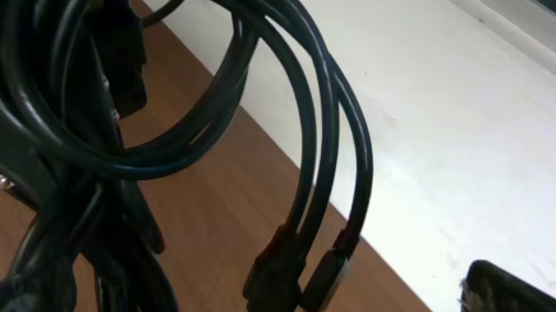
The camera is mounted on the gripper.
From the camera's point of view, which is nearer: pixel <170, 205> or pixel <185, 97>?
That would be pixel <170, 205>.
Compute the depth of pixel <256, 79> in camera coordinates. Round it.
Close to 28 inches.
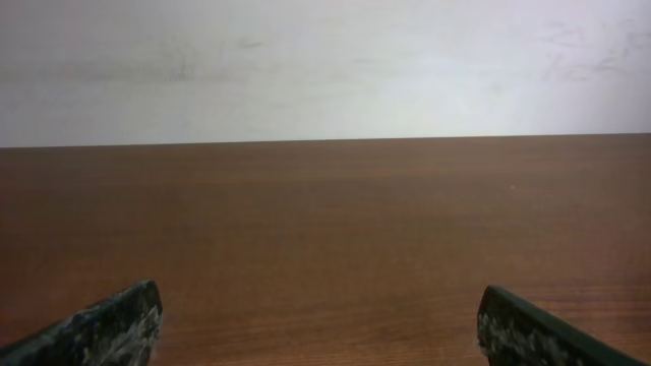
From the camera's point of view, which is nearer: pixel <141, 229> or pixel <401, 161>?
That would be pixel <141, 229>.
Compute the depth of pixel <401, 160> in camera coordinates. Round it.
Close to 22 inches.
